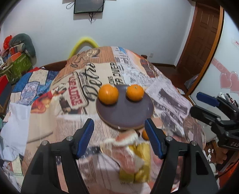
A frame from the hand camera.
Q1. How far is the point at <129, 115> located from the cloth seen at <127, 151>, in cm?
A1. Straight line: 14 cm.

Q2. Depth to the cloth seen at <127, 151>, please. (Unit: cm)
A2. Around 16 cm.

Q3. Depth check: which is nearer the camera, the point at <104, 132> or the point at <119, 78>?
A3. The nearer one is the point at <104, 132>.

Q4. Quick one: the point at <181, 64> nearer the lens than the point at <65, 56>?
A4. No

